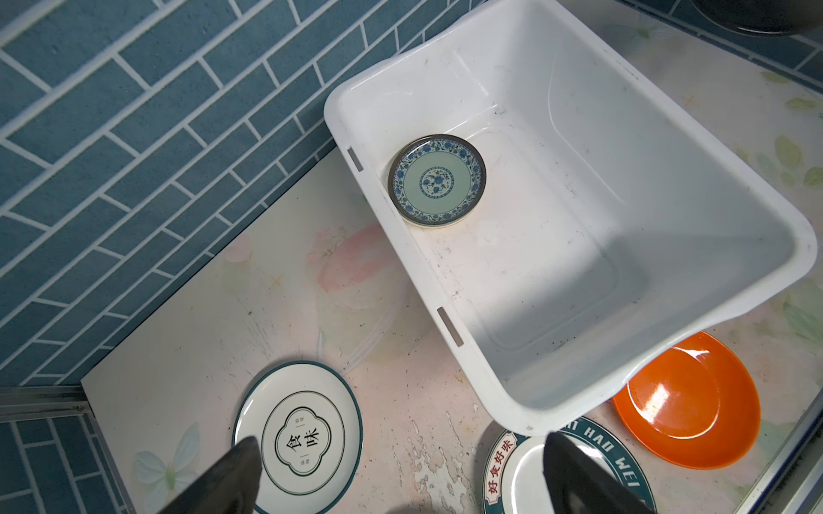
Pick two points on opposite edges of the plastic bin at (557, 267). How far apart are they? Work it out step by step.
Real size: about 31.8 cm
Edges: (411, 279), (688, 114)
Size in the image = sqrt((688 - 411)^2 + (279 - 114)^2) = 322 px
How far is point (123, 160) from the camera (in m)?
0.34
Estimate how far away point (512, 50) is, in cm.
41.4
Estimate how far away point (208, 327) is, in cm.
45.9
